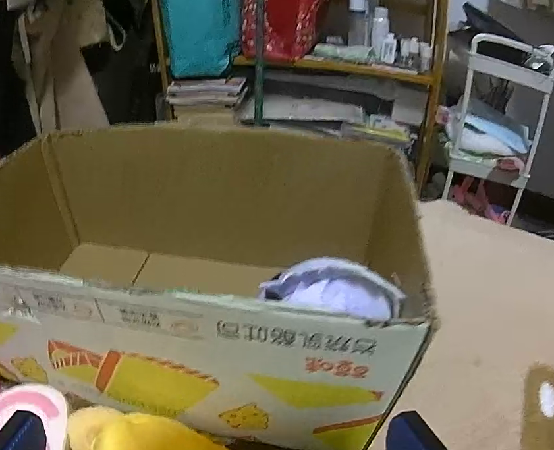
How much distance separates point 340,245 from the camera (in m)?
0.279

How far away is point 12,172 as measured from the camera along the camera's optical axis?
224 mm

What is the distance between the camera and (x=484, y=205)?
1087 mm

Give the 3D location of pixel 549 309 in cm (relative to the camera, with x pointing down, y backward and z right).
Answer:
(5.8, -28.6, 23.6)

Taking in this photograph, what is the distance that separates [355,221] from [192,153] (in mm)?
114

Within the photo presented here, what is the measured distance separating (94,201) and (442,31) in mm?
818

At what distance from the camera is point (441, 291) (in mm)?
297

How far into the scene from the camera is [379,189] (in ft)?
0.816

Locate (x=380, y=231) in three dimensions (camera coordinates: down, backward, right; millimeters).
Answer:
(3, -244, 63)

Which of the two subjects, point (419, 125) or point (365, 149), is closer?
point (365, 149)

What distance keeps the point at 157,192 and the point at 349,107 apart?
82.1 cm

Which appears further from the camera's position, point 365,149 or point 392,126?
point 392,126

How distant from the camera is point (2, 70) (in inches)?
29.73

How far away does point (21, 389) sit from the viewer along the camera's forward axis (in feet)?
0.506

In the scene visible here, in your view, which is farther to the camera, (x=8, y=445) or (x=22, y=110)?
(x=22, y=110)

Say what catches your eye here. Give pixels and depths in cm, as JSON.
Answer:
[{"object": "white cart", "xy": [502, 124], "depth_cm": 83.0}, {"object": "shelf", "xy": [377, 72], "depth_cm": 88.4}, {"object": "open cardboard box", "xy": [192, 367], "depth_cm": 15.5}, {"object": "pale lilac soft toy", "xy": [334, 288], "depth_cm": 15.8}]

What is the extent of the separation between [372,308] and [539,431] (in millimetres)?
167

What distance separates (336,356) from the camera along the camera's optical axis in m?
0.137
